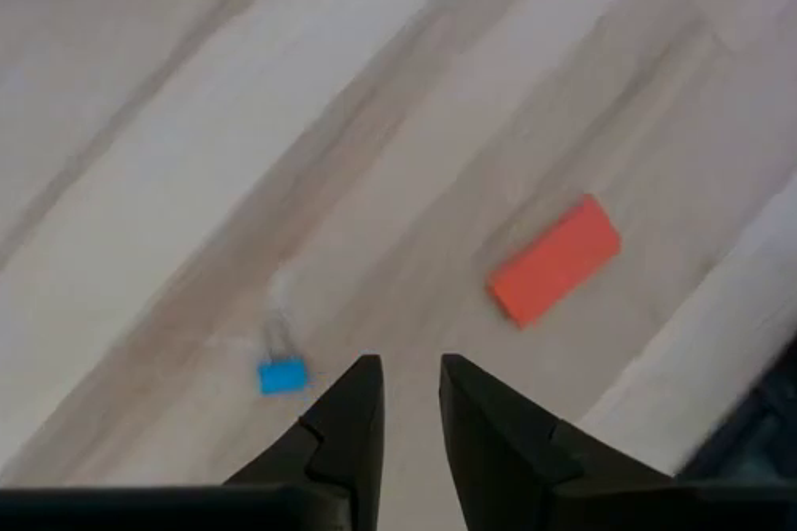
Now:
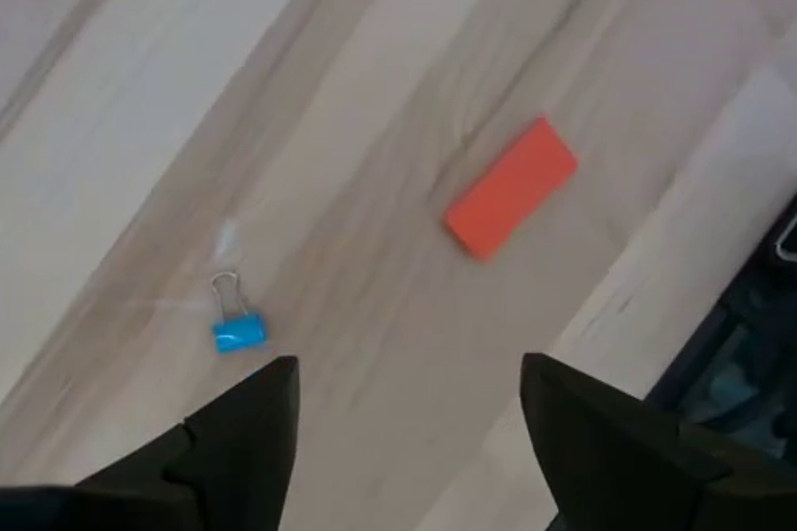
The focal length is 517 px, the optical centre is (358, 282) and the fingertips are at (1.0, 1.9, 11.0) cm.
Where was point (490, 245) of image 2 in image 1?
[532, 313]
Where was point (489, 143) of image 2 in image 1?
[540, 216]
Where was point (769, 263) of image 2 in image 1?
out of view
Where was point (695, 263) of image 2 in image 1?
[731, 348]
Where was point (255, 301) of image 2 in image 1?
[300, 347]
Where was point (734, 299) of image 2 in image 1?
[768, 388]
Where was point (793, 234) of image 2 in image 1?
out of view
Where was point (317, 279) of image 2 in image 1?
[362, 330]
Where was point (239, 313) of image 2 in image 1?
[285, 356]
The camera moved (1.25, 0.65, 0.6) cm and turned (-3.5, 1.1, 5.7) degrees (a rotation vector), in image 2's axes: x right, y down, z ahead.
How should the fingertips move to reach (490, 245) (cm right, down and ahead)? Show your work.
In image 1: (532, 313)
Lens distortion: small
Corrected for the turn = (532, 313) rotated by (3.5, -1.1, -5.7) degrees = (522, 265)
Shift in x = 522 - 490 = 32 px
Pixels from centre = 522 - 358 = 164 px
Depth = (focal length * move right - pixels from centre * move ahead) / shift = (517 * 1.25 - 164 * 0.6) / 32 = (646.25 - 98.4) / 32 = 547.85 / 32 = 17.1 cm
Right of the camera = (x - centre x) * depth / focal length = (490 - 358) * 17.1 / 517 = 4.4 cm
Down from the camera = (y - centre y) * depth / focal length = (245 - 282) * 17.1 / 517 = -1.2 cm
Offset = (right, down, depth) - fingertips = (4.4, -1.2, 17.1) - (1.0, 1.9, 11.0) = (3.4, -3.1, 6.1) cm
Between the fingers? no
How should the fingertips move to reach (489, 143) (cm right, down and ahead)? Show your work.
In image 1: (540, 216)
Lens distortion: small
Corrected for the turn = (540, 216) rotated by (3.5, -1.1, -5.7) degrees = (522, 167)
Shift in x = 522 - 489 = 33 px
Pixels from centre = 522 - 358 = 164 px
Depth = (focal length * move right - pixels from centre * move ahead) / shift = (517 * 1.25 - 164 * 0.6) / 33 = (646.25 - 98.4) / 33 = 547.85 / 33 = 16.6 cm
Right of the camera = (x - centre x) * depth / focal length = (489 - 358) * 16.6 / 517 = 4.2 cm
Down from the camera = (y - centre y) * depth / focal length = (143 - 282) * 16.6 / 517 = -4.5 cm
Offset = (right, down, depth) - fingertips = (4.2, -4.5, 16.6) - (1.0, 1.9, 11.0) = (3.2, -6.4, 5.6) cm
Between the fingers? no
